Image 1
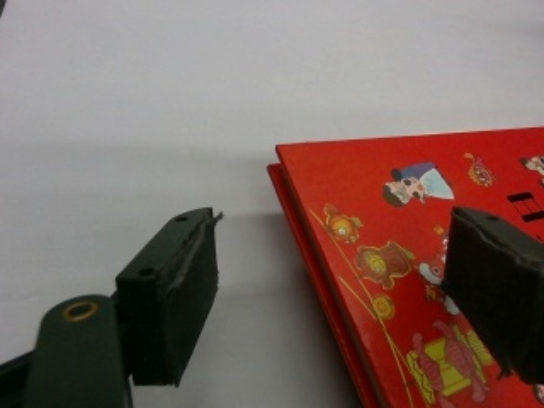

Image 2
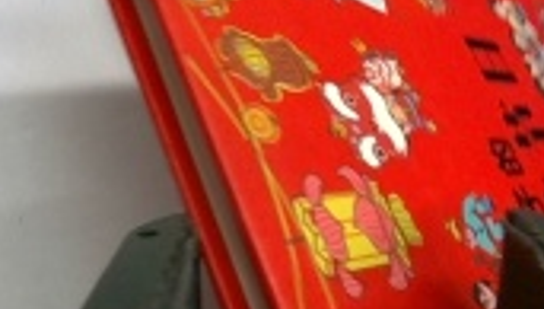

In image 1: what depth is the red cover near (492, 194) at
12.9 cm
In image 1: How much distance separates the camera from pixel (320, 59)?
21.7 cm
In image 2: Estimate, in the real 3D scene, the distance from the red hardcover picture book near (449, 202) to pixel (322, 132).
3.0 cm
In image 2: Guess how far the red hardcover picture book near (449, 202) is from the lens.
11.8 cm
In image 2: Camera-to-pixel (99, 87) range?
16.8 cm
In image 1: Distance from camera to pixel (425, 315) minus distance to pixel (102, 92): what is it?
-7.0 cm
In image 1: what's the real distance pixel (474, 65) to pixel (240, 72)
18.9 cm
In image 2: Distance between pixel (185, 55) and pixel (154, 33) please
0.7 cm
